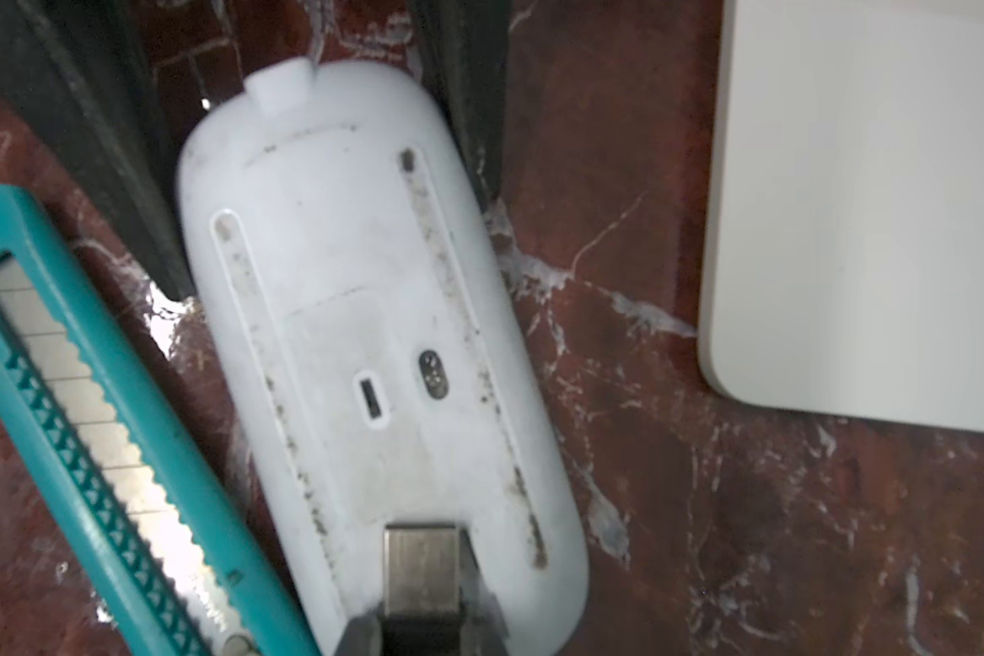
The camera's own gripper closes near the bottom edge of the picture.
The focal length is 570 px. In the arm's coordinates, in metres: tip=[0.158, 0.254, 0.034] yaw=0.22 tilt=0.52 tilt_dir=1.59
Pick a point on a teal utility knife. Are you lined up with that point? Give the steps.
Teal utility knife: at (170, 556)
Where the gripper would land: (407, 580)
Gap right in the image ≈ -0.047 m
Gap up in the image ≈ 0.008 m
Image right, in the arm's axes = (cos(yaw), sin(yaw)) = (cos(0.22), sin(0.22)) = (0.976, 0.218)
Image up, in the arm's axes = (-sin(yaw), cos(yaw)) = (-0.218, 0.976)
Move = gap right × image right + gap up × image up = -0.047 × (0.976, 0.218) + 0.008 × (-0.218, 0.976) = (-0.048, -0.002) m
Target = tip + move = (0.158, 0.254) + (-0.048, -0.002) = (0.110, 0.252) m
Length of the move = √((-0.048)² + (-0.002)²) = 0.048 m
Lined up (within 0.02 m)? 0.048 ≥ 0.02, so no
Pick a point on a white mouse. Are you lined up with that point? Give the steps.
White mouse: at (361, 318)
Where the gripper would land: (407, 580)
Gap right in the image ≈ -0.011 m
Gap up in the image ≈ 0.051 m
Image right, in the arm's axes = (cos(yaw), sin(yaw)) = (cos(0.22), sin(0.22)) = (0.976, 0.218)
Image up, in the arm's axes = (-sin(yaw), cos(yaw)) = (-0.218, 0.976)
Move = gap right × image right + gap up × image up = -0.011 × (0.976, 0.218) + 0.051 × (-0.218, 0.976) = (-0.022, 0.047) m
Target = tip + move = (0.158, 0.254) + (-0.022, 0.047) = (0.136, 0.301) m
Length of the move = √((-0.022)² + 0.047²) = 0.052 m
Lined up (within 0.02 m)? 0.052 ≥ 0.02, so no
